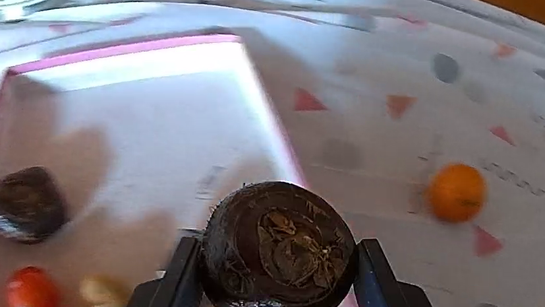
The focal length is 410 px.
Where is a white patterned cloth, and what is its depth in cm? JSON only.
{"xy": [413, 77], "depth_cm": 35.6}
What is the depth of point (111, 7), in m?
0.330
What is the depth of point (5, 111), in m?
0.243
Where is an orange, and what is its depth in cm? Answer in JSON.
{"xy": [457, 193], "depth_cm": 23.8}
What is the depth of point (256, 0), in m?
0.398
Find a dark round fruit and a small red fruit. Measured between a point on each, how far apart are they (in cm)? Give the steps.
Dark round fruit: pixel (279, 257), depth: about 10.2 cm
Small red fruit: pixel (32, 295), depth: about 15.6 cm
Offset across the image: about 12.4 cm
Depth offset = 15.6 - 10.2 = 5.4 cm
Straight-line distance = sqrt(offset across the image^2 + depth offset^2) = sqrt(12.4^2 + 5.4^2) = 13.5 cm
